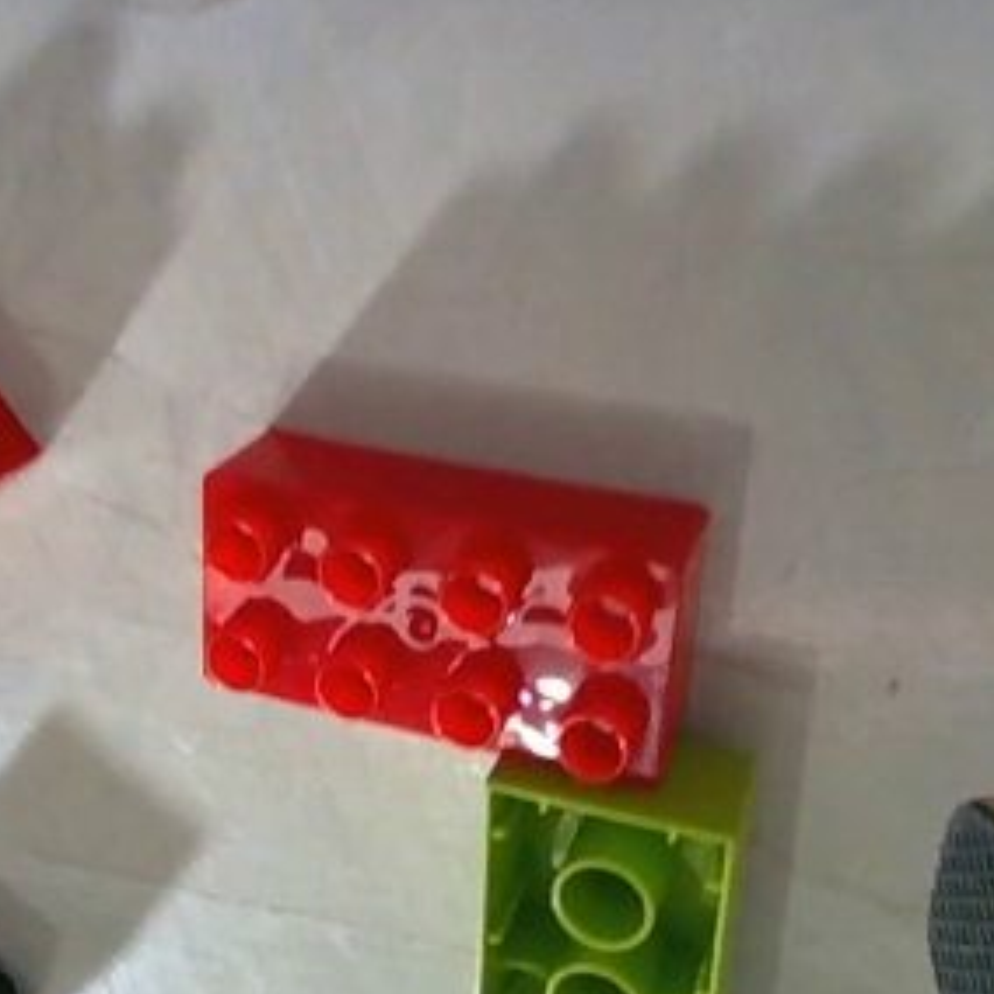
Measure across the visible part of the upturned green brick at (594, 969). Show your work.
True size ≈ 3.2 cm
Edges: (482, 963), (724, 976)
Size in pixels = √((724 - 482)² + (976 - 963)²) = 242 px
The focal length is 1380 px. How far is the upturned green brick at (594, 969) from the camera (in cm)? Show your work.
Distance from the camera = focal length · true size / size in pixels = 1380 · 3.2 / 242 = 18.2 cm
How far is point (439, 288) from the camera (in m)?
0.182
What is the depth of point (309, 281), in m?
0.189
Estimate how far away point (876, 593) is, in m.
0.172
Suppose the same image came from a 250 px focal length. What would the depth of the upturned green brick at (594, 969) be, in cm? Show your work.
Distance from the camera = focal length · true size / size in pixels = 250 · 3.2 / 242 = 3.3 cm
